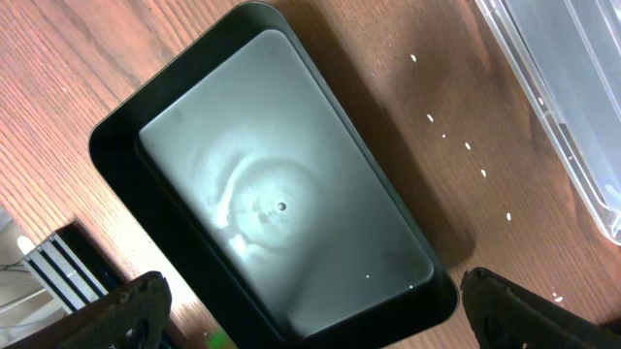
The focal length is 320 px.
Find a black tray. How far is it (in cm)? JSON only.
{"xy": [361, 315], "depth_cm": 28.9}
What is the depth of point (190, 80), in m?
0.249
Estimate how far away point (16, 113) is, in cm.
29.2
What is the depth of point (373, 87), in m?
0.243
